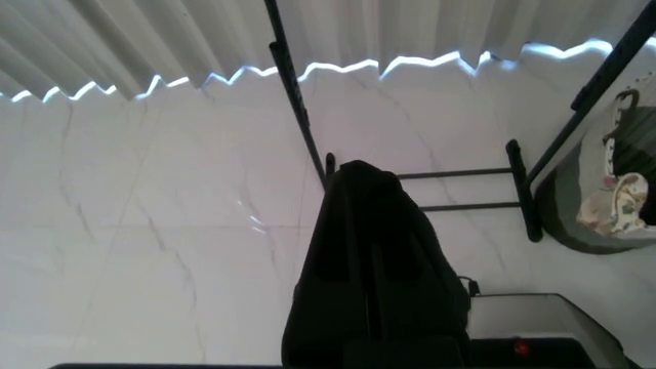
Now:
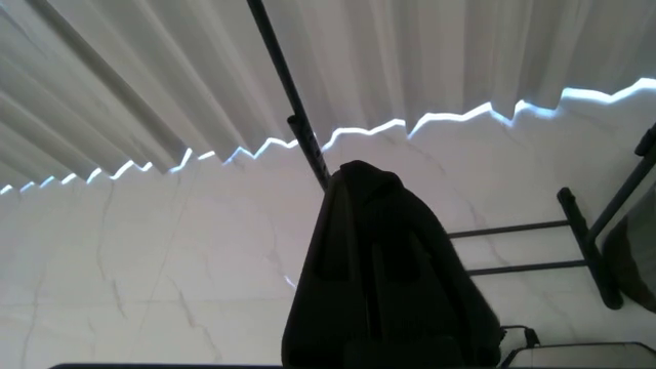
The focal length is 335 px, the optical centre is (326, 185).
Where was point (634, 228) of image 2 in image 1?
[561, 175]
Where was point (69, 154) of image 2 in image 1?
[21, 67]
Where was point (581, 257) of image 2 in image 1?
[517, 199]
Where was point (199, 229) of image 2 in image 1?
[168, 158]
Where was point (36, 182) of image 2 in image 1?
out of view
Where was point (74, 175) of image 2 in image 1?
[27, 93]
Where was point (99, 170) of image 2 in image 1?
[57, 89]
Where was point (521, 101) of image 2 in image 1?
[486, 52]
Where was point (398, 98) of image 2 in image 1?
[373, 38]
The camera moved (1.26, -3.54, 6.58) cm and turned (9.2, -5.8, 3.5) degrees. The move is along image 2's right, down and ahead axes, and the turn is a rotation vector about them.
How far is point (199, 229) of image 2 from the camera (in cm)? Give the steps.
Match in image 1: (168, 158)
Lens distortion: small
Corrected for the turn = (168, 158) rotated by (-9.2, 5.8, -3.5) degrees = (208, 220)
Disparity in x = 208 - 199 = 9 px, too small to triangulate
Depth by eye ≈ 152.6 cm
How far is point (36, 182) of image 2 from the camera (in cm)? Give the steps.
Match in image 1: out of view, so can't triangulate
Depth by eye ≈ 203.7 cm
